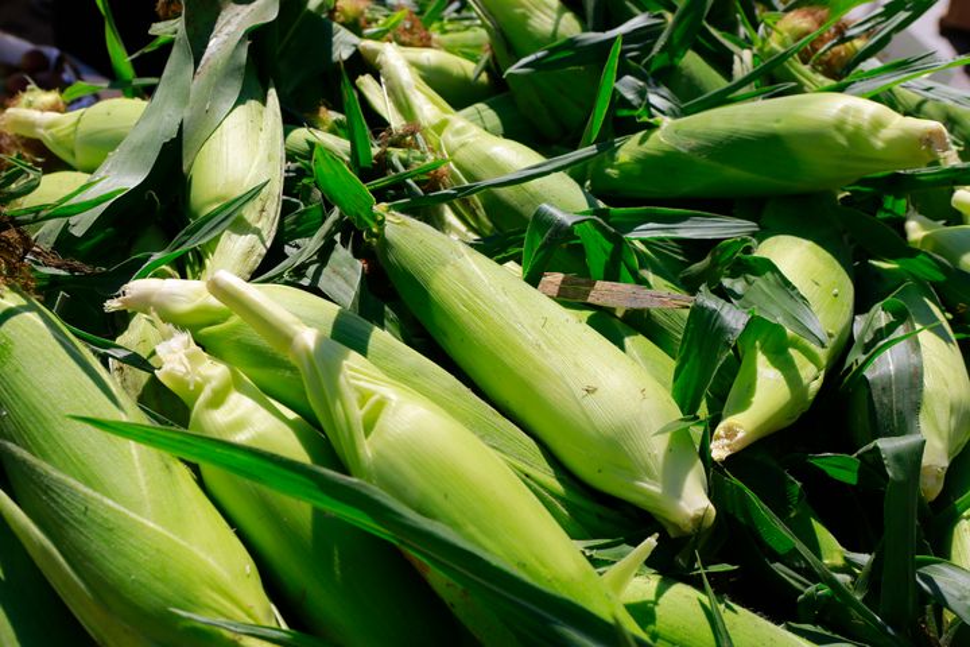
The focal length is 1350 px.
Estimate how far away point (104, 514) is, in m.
0.552
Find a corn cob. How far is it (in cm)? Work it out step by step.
Position in the image: (383, 356)
Endpoints: (132, 283), (625, 518)
Size in the image = √((625 − 132)² + (518 − 283)²) = 546 px
True size ≈ 24.9 cm
Distance from the camera = focal length × true size ÷ size in the image = 1350 × 24.9 ÷ 546 = 61.6 cm
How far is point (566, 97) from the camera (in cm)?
86.2
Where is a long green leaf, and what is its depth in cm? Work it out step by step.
Position in the image: (508, 178)
Endpoints: (392, 208), (621, 140)
Size in the image = √((621 − 392)² + (208 − 140)²) = 239 px
True size ≈ 12.6 cm
Distance from the camera = focal length × true size ÷ size in the image = 1350 × 12.6 ÷ 239 = 71.2 cm
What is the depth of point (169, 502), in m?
0.562
